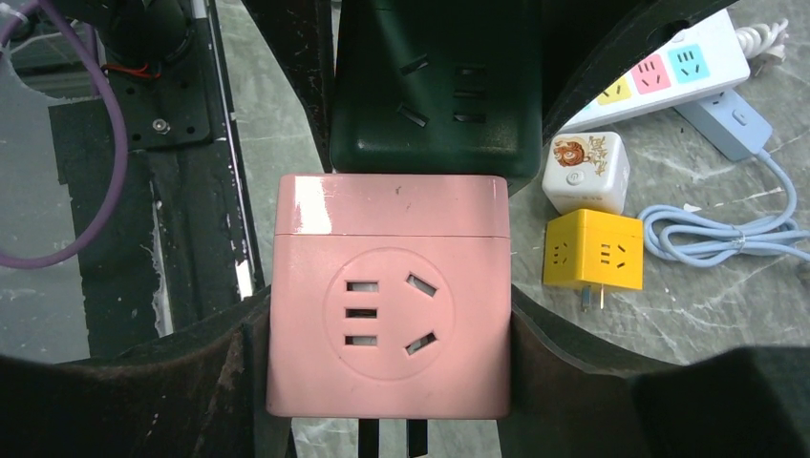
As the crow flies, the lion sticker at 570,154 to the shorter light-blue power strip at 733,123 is 8 inches.
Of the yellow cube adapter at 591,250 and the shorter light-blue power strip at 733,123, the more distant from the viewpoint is the shorter light-blue power strip.
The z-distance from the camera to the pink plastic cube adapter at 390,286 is 4 inches.
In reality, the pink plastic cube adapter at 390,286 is 2 inches wide.
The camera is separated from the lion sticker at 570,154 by 14 inches.
